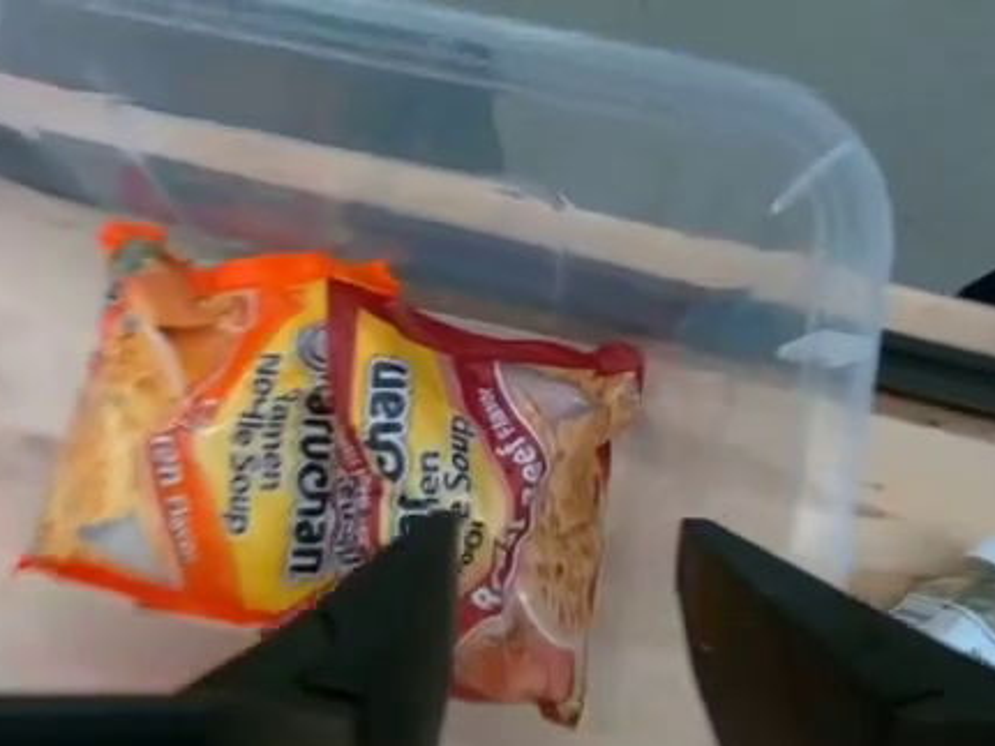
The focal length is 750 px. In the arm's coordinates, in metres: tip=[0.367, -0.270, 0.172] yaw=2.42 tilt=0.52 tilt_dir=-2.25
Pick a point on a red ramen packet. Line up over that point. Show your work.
Red ramen packet: at (502, 520)
Going straight down, the gripper lands at: (546, 546)
Gap right in the picture ~ -0.013 m
Gap up in the picture ~ 0.007 m
Picture right, in the arm's axes = (cos(yaw), sin(yaw)) = (cos(2.42), sin(2.42)) = (-0.751, 0.661)
Picture up, in the arm's axes = (-sin(yaw), cos(yaw)) = (-0.661, -0.751)
Move = gap right * picture right + gap up * picture up = -0.013 * (-0.751, 0.661) + 0.007 * (-0.661, -0.751) = (0.005, -0.014) m
Goal = tip + move = (0.367, -0.270) + (0.005, -0.014) = (0.372, -0.284) m
Length of the move = sqrt(0.005**2 + (-0.014)**2) = 0.015 m
Already lined up (within 0.02 m)? 0.015 < 0.02, so yes
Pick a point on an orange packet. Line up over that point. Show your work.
Orange packet: at (190, 483)
Going straight down, the gripper lands at: (546, 546)
Gap right in the picture ~ -0.115 m
Gap up in the picture ~ 0.019 m
Picture right, in the arm's axes = (cos(yaw), sin(yaw)) = (cos(2.42), sin(2.42)) = (-0.751, 0.661)
Picture up, in the arm's axes = (-sin(yaw), cos(yaw)) = (-0.661, -0.751)
Move = gap right * picture right + gap up * picture up = -0.115 * (-0.751, 0.661) + 0.019 * (-0.661, -0.751) = (0.074, -0.090) m
Goal = tip + move = (0.367, -0.270) + (0.074, -0.090) = (0.441, -0.360) m
Length of the move = sqrt(0.074**2 + (-0.090)**2) = 0.117 m
Already lined up (within 0.02 m)? 0.117 >= 0.02, so no
